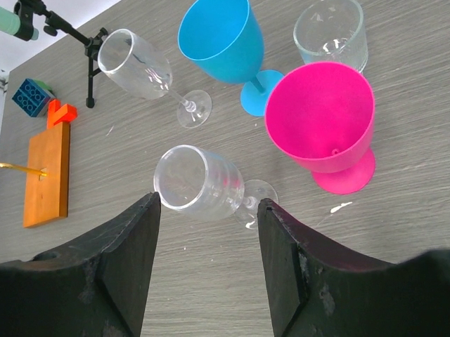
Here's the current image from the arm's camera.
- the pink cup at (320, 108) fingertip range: 190 millimetres.
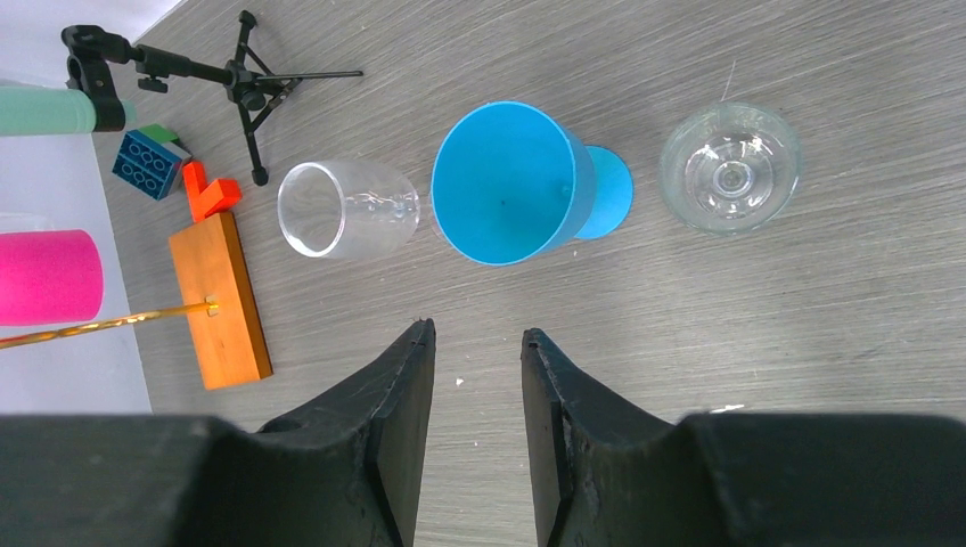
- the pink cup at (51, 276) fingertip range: 430 millimetres.
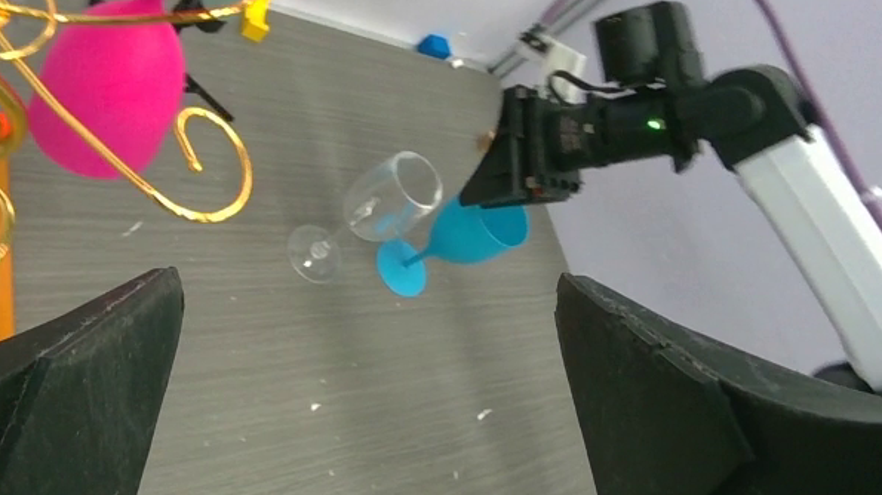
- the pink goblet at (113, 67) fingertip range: 254 millimetres.
